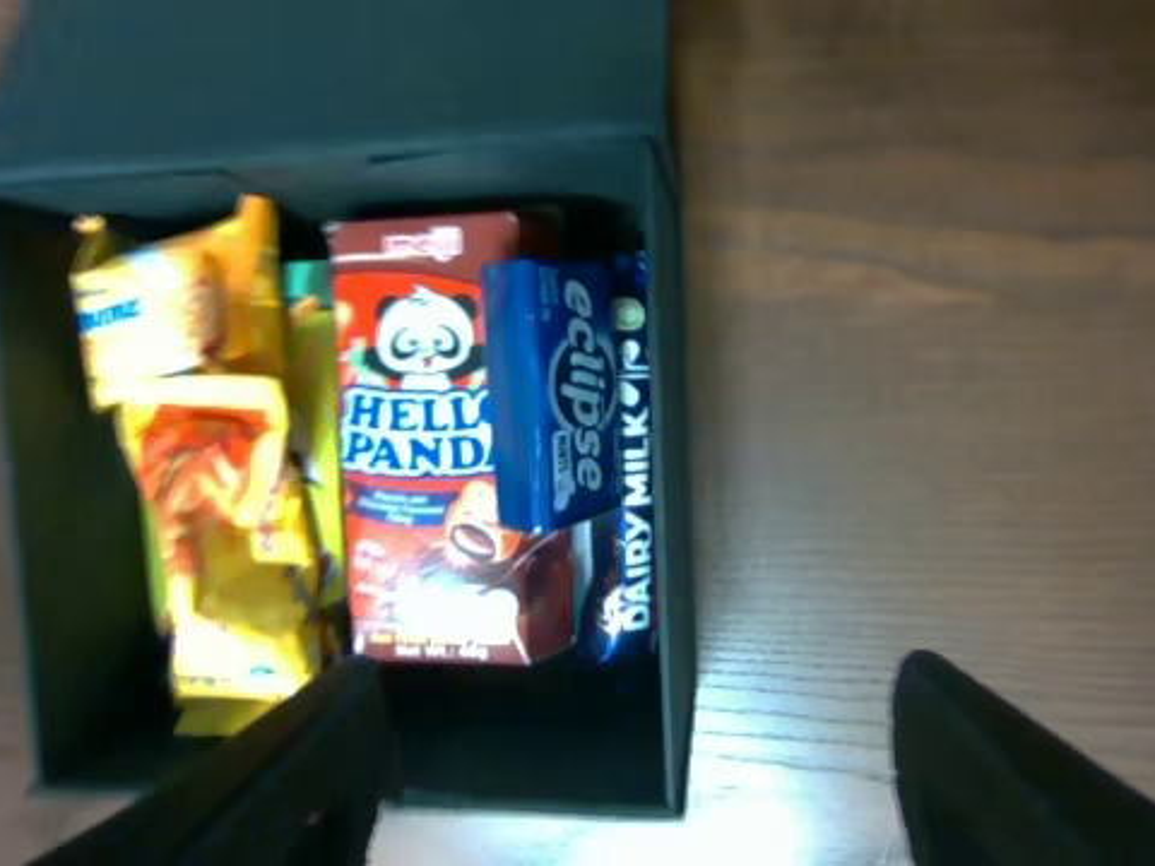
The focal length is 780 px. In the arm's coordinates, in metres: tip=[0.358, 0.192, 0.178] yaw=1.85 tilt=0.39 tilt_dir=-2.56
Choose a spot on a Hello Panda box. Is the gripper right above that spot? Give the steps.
Hello Panda box: at (460, 585)
Going straight down, the gripper lands at: (685, 529)
Gap right in the image: about -0.071 m
Gap up in the image: about -0.022 m
Image right, in the arm's axes = (cos(yaw), sin(yaw)) = (cos(1.85), sin(1.85)) = (-0.276, 0.961)
Image up, in the arm's axes = (-sin(yaw), cos(yaw)) = (-0.961, -0.276)
Move = gap right * image right + gap up * image up = -0.071 * (-0.276, 0.961) + (-0.022) * (-0.961, -0.276) = (0.041, -0.062) m
Target = tip + move = (0.358, 0.192) + (0.041, -0.062) = (0.399, 0.130) m
Distance to move = sqrt(0.041^2 + (-0.062)^2) = 0.074 m
Lined up (within 0.02 m)? 0.074 >= 0.02, so no
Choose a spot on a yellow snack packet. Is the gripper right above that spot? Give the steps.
Yellow snack packet: at (179, 311)
Going straight down, the gripper lands at: (685, 529)
Gap right in the image: about -0.150 m
Gap up in the image: about 0.062 m
Image right, in the arm's axes = (cos(yaw), sin(yaw)) = (cos(1.85), sin(1.85)) = (-0.276, 0.961)
Image up, in the arm's axes = (-sin(yaw), cos(yaw)) = (-0.961, -0.276)
Move = gap right * image right + gap up * image up = -0.150 * (-0.276, 0.961) + 0.062 * (-0.961, -0.276) = (-0.018, -0.161) m
Target = tip + move = (0.358, 0.192) + (-0.018, -0.161) = (0.340, 0.031) m
Distance to move = sqrt((-0.018)^2 + (-0.161)^2) = 0.162 m
Lined up (within 0.02 m)? 0.162 >= 0.02, so no
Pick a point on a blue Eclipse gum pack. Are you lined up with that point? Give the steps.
Blue Eclipse gum pack: at (552, 364)
Going straight down, the gripper lands at: (685, 529)
Gap right in the image: about -0.037 m
Gap up in the image: about 0.046 m
Image right, in the arm's axes = (cos(yaw), sin(yaw)) = (cos(1.85), sin(1.85)) = (-0.276, 0.961)
Image up, in the arm's axes = (-sin(yaw), cos(yaw)) = (-0.961, -0.276)
Move = gap right * image right + gap up * image up = -0.037 * (-0.276, 0.961) + 0.046 * (-0.961, -0.276) = (-0.034, -0.048) m
Target = tip + move = (0.358, 0.192) + (-0.034, -0.048) = (0.324, 0.144) m
Distance to move = sqrt((-0.034)^2 + (-0.048)^2) = 0.059 m
Lined up (within 0.02 m)? 0.059 >= 0.02, so no
